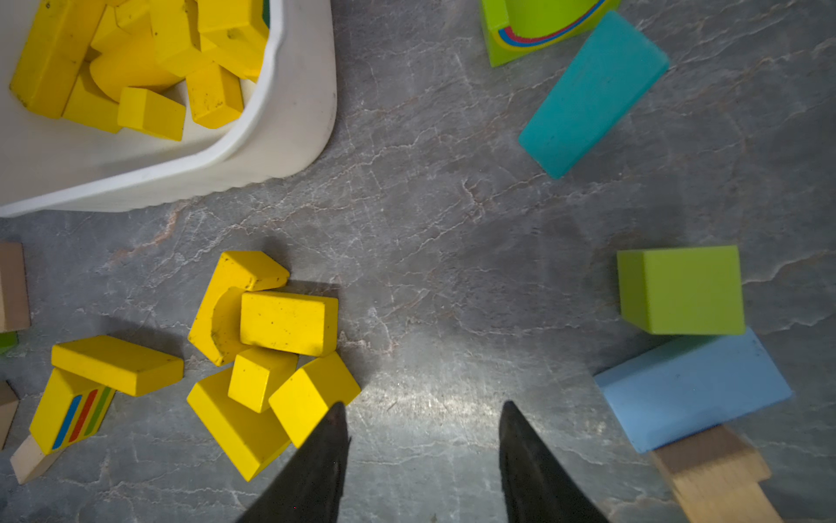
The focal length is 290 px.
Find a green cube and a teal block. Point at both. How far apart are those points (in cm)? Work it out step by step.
Green cube: pixel (684, 290), depth ≈ 10.9 cm
Teal block: pixel (592, 95), depth ≈ 12.1 cm
Difference across the image ≈ 7.9 cm
Depth difference = 12.1 - 10.9 = 1.2 cm
Straight-line distance = √(difference across the image² + depth difference²) = √(7.9² + 1.2²) = 8.0 cm
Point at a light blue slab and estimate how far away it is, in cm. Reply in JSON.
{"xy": [692, 389], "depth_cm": 12.0}
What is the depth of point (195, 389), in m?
0.17
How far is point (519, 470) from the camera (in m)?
0.08
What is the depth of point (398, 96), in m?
0.17
